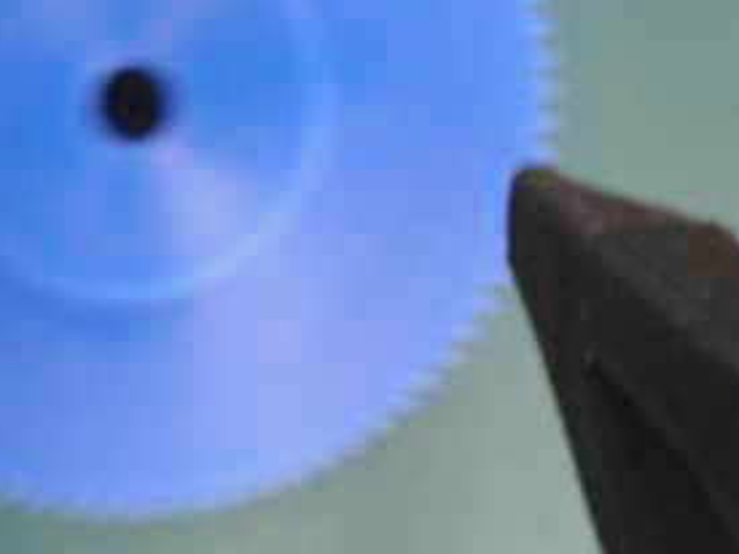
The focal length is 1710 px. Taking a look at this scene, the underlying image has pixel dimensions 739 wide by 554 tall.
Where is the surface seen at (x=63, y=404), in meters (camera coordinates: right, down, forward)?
(-0.044, 0.019, 0.249)

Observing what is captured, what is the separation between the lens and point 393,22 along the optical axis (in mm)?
243

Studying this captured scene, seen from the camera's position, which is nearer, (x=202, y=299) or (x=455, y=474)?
(x=202, y=299)

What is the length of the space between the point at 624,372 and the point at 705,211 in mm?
136

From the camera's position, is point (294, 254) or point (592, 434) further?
point (294, 254)

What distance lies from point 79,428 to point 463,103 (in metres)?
0.073

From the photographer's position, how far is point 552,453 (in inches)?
10.71

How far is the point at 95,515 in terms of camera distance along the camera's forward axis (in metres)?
0.267

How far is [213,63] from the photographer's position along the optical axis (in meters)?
0.235

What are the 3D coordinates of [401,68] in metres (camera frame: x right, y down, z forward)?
(0.005, -0.030, 0.244)

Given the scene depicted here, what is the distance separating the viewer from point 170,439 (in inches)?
9.89

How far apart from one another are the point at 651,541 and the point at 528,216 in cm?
3.6

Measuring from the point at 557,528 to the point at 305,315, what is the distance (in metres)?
0.057

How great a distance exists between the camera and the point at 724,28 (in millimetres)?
265

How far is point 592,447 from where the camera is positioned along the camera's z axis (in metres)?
0.146

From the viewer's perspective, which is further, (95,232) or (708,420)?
(95,232)

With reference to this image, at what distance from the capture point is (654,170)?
0.267 meters

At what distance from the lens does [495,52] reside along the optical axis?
0.246 meters

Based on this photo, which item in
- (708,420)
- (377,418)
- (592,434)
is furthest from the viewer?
(377,418)

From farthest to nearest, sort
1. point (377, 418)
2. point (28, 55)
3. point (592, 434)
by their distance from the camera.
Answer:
point (377, 418) > point (28, 55) > point (592, 434)

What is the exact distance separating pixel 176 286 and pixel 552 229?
0.097 metres

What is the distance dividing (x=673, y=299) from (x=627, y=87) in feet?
0.476

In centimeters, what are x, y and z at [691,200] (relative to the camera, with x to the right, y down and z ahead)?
(5.0, -1.2, 26.8)
